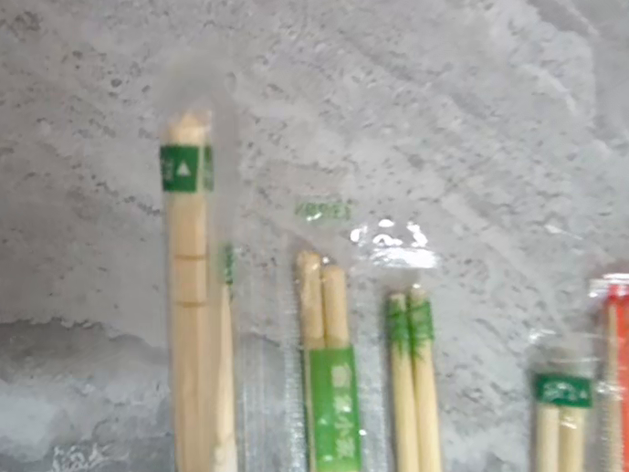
Query: Depth-wise, the point at <31, 320> or the point at <592, 247>: which comes first?
Result: the point at <31, 320>
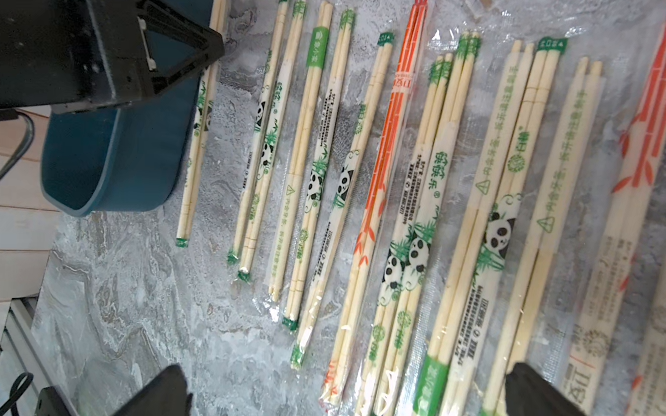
Query: Depth-wise, the point at <603, 341> or the point at <15, 164>: which comes first?
Result: the point at <603, 341>
